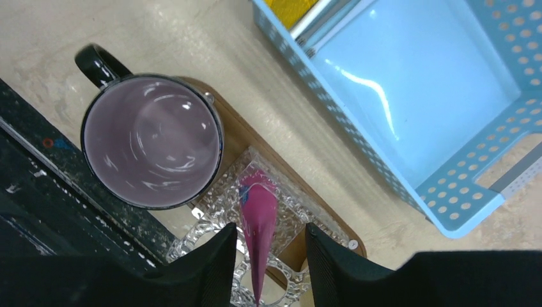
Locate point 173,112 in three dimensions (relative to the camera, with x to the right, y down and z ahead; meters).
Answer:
(-0.093, -0.041, 0.251)

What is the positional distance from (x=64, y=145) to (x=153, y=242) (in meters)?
0.14

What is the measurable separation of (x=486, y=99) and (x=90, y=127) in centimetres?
39.6

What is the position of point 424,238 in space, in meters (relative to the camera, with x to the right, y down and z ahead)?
(0.188, 0.103, 0.348)

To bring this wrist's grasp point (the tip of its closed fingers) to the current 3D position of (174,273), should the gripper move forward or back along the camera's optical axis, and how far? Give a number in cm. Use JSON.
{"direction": "back", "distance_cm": 7.2}

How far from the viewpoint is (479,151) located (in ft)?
1.00

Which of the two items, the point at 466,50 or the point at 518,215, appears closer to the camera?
the point at 466,50

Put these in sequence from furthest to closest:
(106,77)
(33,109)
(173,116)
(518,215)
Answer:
(518,215), (33,109), (173,116), (106,77)

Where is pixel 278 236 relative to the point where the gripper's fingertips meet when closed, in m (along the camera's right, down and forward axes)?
(0.004, 0.025, 0.064)

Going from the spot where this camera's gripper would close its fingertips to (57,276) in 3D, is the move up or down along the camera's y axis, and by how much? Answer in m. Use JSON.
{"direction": "up", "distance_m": 0.022}

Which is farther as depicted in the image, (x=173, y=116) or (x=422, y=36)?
(x=422, y=36)

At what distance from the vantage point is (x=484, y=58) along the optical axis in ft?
1.02

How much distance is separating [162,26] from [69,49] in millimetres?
90

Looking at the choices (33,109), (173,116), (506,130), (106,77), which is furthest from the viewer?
(506,130)

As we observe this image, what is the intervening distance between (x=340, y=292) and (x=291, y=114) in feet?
0.81

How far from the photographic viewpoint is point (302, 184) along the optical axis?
0.29m

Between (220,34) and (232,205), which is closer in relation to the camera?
(232,205)

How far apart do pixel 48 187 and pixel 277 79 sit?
0.26 m

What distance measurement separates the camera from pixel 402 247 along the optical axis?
13.62 inches

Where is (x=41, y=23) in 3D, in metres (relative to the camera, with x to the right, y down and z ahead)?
(-0.220, -0.125, 0.257)

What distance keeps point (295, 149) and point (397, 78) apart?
0.14 meters

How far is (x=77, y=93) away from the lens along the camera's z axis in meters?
0.27

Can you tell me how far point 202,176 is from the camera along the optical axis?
202 millimetres

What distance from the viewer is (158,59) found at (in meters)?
0.28

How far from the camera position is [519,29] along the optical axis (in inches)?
10.88

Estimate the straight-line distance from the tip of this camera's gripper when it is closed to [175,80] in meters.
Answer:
0.11

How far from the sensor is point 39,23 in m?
0.26
